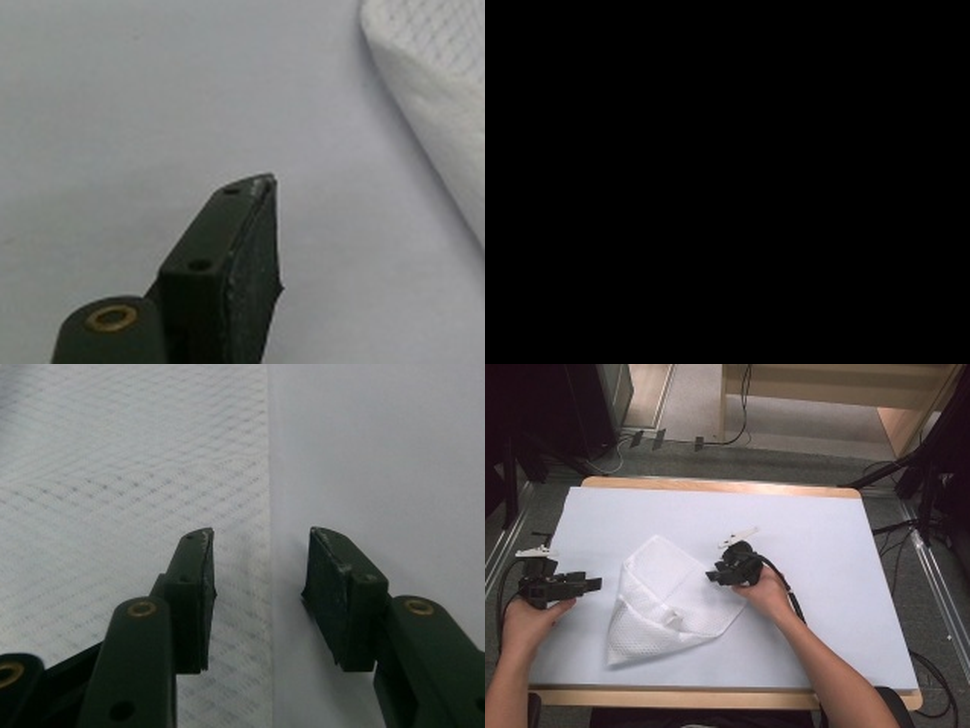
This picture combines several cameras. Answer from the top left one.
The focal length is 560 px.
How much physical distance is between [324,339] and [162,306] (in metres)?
0.076

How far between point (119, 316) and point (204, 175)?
3.27 inches

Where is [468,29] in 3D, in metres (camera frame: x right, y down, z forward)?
(0.084, -0.058, 0.200)

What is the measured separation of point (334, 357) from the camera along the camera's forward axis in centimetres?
13.8

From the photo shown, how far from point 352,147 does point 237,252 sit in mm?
96

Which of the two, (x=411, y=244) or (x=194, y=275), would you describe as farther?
(x=411, y=244)

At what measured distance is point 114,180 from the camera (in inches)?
5.97

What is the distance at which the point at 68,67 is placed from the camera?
0.541ft

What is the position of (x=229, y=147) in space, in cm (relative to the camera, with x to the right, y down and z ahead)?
(-0.3, -1.0, 16.1)

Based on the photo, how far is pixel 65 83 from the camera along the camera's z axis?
0.533 ft

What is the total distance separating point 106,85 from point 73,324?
102 millimetres

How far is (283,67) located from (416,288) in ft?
0.260

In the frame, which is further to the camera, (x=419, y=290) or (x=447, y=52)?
(x=447, y=52)

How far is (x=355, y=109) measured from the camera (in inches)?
6.85

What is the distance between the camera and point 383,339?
14.2 cm

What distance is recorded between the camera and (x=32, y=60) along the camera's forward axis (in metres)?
0.164

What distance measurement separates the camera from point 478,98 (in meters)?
0.184

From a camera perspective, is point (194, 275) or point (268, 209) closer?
point (194, 275)

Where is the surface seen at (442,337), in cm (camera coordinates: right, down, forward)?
(5.4, 4.3, 14.4)

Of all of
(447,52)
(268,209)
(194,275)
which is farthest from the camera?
(447,52)

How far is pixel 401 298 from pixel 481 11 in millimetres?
124

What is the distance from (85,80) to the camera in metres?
0.164

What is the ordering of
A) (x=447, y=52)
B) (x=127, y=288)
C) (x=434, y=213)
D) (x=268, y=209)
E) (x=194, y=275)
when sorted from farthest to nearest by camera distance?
(x=447, y=52)
(x=434, y=213)
(x=127, y=288)
(x=268, y=209)
(x=194, y=275)
